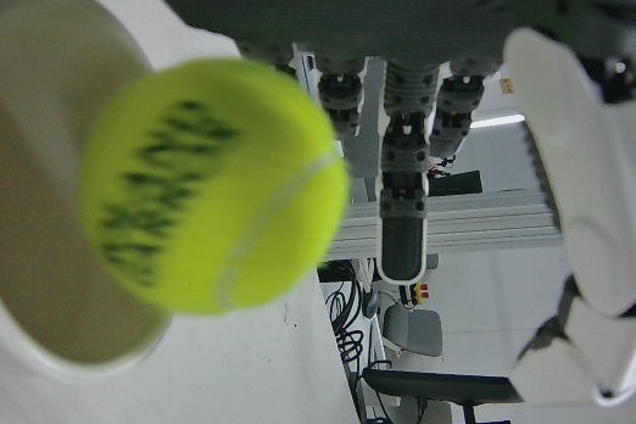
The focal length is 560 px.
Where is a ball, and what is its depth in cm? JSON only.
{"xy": [215, 179], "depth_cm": 12.2}
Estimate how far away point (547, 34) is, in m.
0.076
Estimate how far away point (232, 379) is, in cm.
42.5
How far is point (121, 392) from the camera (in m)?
0.290
